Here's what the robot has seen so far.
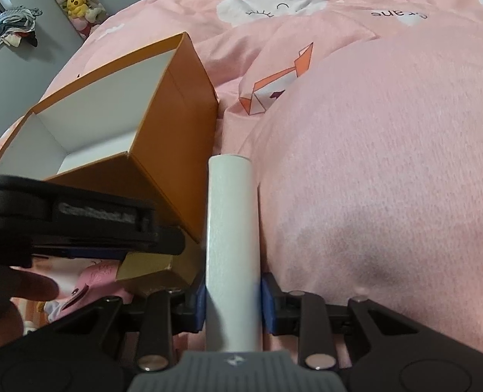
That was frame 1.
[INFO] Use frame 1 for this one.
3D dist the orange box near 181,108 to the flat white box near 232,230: 6 inches.
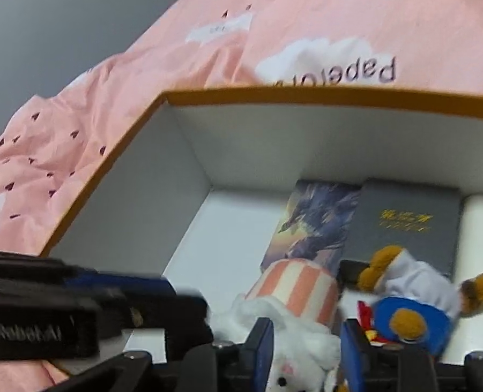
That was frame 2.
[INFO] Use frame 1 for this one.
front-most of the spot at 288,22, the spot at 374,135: The spot at 374,135.
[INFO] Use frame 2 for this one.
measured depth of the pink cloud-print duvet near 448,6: 12 inches.
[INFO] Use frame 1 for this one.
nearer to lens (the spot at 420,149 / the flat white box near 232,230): The spot at 420,149.
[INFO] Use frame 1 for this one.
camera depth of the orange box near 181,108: 10 inches.
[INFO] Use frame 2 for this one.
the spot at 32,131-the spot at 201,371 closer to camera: The spot at 201,371.
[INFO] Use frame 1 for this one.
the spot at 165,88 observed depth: 9 inches.
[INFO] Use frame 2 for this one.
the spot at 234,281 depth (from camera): 12 inches.
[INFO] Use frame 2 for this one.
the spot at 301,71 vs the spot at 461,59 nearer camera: The spot at 461,59.
